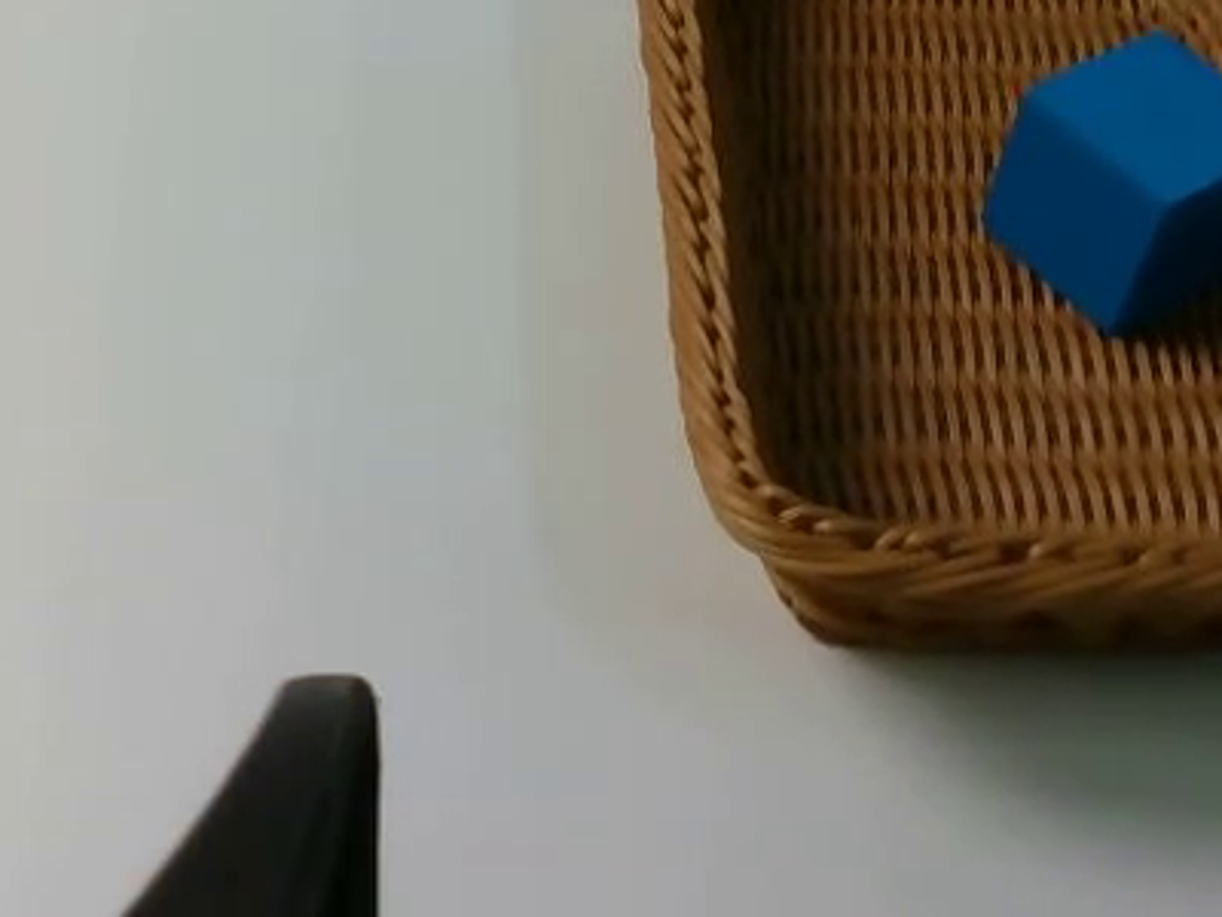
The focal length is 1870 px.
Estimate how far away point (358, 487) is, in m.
0.478
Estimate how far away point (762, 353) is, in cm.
50.0
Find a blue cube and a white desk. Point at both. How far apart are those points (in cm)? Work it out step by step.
Blue cube: at (1141, 178), depth ≈ 47.2 cm
White desk: at (38, 175), depth ≈ 54.6 cm
Difference across the image ≈ 29.4 cm
Depth difference = 54.6 - 47.2 = 7.4 cm
Straight-line distance = sqrt(difference across the image^2 + depth difference^2) = sqrt(29.4^2 + 7.4^2) = 30.3 cm
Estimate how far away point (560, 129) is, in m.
0.566
